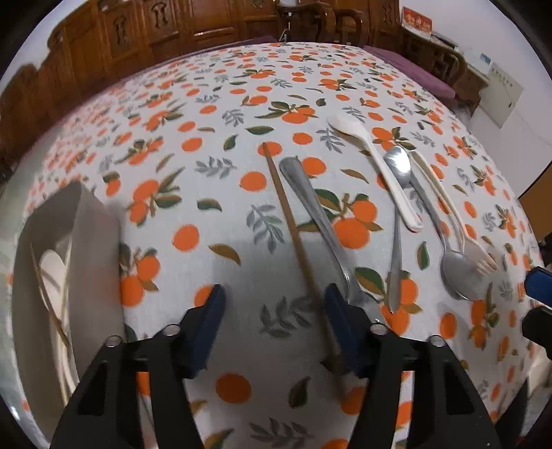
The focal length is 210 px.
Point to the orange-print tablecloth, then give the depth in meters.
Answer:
(193, 145), 0.186 meters

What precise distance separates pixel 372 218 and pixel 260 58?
38.2cm

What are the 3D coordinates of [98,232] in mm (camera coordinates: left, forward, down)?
(126, 112, -2)

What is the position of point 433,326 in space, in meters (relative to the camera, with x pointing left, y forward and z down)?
(-0.115, 0.111, 0.066)

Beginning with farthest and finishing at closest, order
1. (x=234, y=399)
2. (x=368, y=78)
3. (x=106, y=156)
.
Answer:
(x=368, y=78)
(x=106, y=156)
(x=234, y=399)

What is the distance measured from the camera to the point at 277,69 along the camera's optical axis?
0.894 feet

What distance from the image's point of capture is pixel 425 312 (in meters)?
0.117

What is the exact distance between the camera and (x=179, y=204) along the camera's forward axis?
156 millimetres

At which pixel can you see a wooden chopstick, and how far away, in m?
[293,228], 0.146 m

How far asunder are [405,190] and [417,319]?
111 mm

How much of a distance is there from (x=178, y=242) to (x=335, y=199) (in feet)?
0.396

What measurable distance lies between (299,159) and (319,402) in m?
0.182

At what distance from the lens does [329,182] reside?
164 mm

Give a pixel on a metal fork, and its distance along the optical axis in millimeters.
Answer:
(317, 214), 149 millimeters

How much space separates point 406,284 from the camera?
126 millimetres

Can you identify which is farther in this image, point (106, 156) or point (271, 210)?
point (106, 156)

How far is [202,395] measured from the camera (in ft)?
0.318

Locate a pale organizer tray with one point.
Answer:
[90,221]

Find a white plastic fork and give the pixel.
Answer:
(475, 251)

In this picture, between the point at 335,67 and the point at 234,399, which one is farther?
the point at 335,67

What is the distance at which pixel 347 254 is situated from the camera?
137mm

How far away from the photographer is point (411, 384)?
9.5cm

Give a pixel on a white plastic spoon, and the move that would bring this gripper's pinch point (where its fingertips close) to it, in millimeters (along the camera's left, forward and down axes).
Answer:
(383, 165), offset (-94, 30, -95)
